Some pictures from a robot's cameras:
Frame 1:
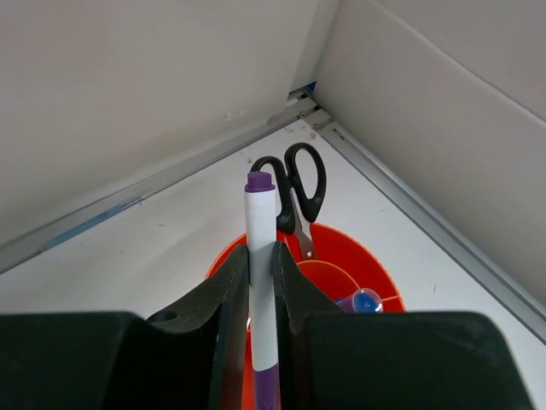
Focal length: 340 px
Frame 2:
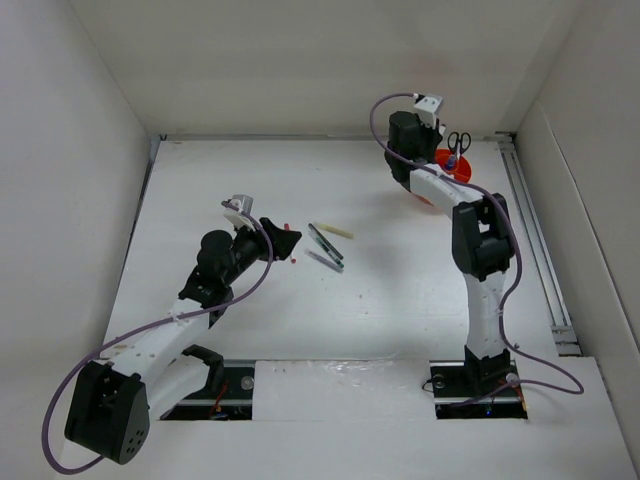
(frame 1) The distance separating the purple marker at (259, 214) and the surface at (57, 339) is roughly 11.1 cm.
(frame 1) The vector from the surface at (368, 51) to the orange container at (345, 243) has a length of 28.7 cm.
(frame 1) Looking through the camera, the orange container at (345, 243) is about 27.0 cm away.
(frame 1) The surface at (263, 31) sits 34.3 cm from the camera.
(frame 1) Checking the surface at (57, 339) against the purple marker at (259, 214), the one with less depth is the surface at (57, 339).
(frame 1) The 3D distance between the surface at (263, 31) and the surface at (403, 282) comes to 30.3 cm.
